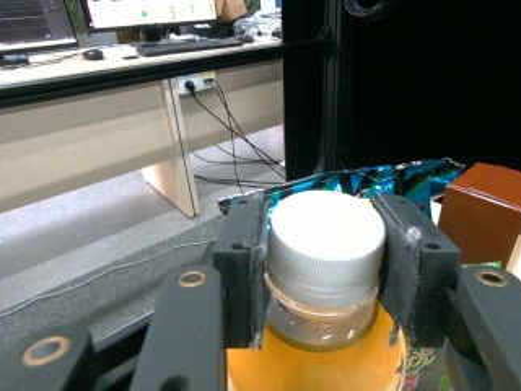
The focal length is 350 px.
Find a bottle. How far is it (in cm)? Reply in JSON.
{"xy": [332, 349], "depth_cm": 8.4}
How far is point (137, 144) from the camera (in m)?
1.417
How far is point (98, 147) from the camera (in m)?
1.316
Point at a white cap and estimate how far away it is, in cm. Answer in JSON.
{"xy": [326, 240], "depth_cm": 7.9}
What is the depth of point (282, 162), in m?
2.083
